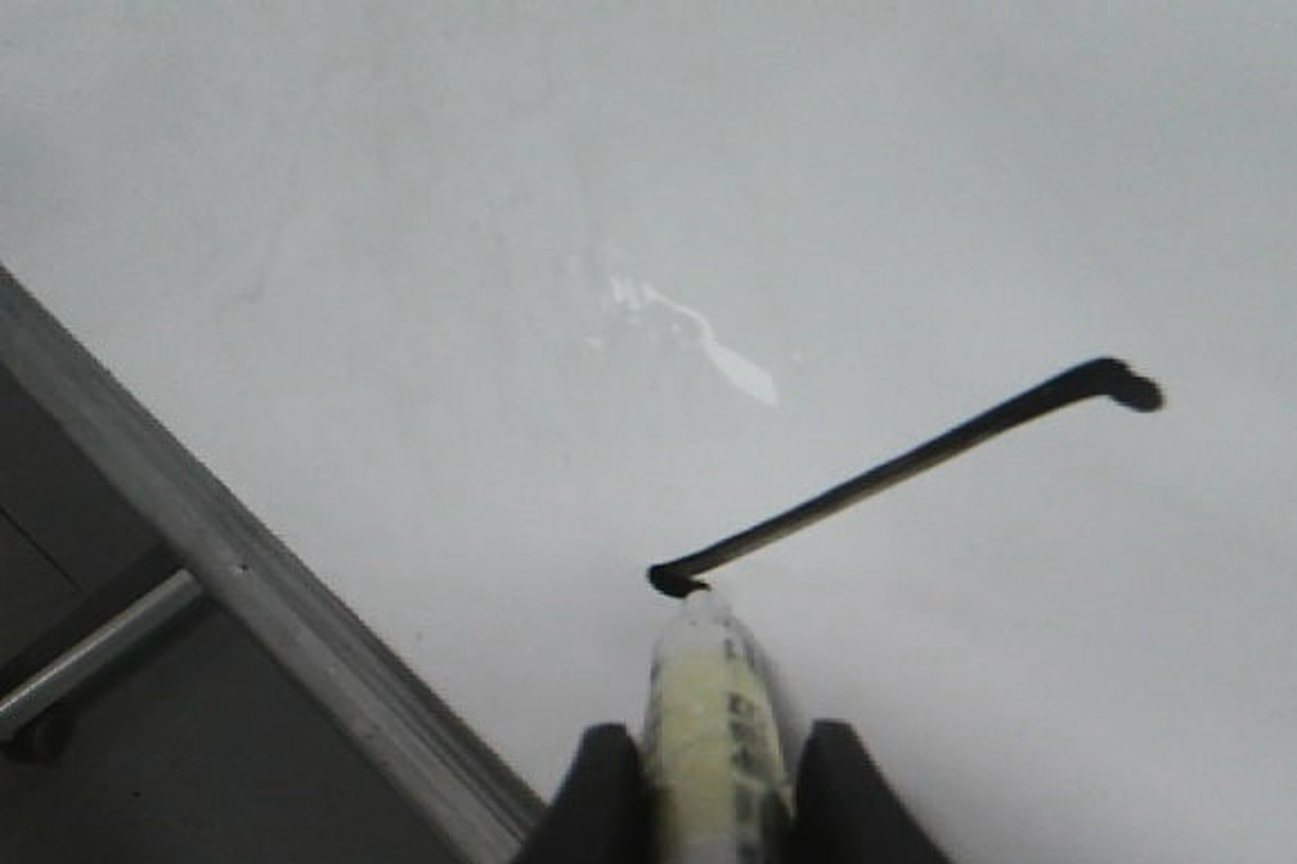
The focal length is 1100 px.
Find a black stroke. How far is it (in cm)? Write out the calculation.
Position in the image: (898, 476)
Opposite edges: (648, 573), (1144, 377)
Apparent size = √((1144 - 648)² + (573 - 377)²) = 533 px
Physical size ≈ 8.7 cm
Distance from the camera = focal length · physical size / apparent size = 1100 · 8.7 / 533 = 18.0 cm
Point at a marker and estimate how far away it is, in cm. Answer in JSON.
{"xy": [714, 743], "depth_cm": 11.0}
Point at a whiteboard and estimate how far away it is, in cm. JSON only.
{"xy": [1010, 182], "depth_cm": 15.9}
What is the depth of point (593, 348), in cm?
19.7
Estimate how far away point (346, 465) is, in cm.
22.8
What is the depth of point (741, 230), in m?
0.182
